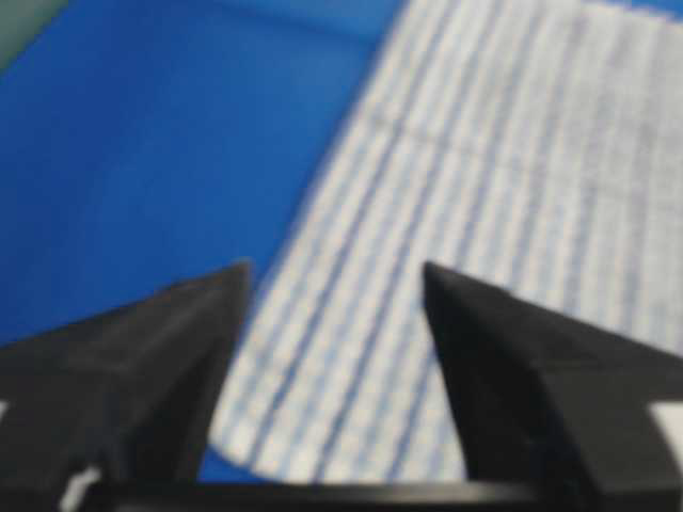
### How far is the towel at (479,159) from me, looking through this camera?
around 37.0 centimeters

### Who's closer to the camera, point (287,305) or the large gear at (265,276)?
no large gear in view

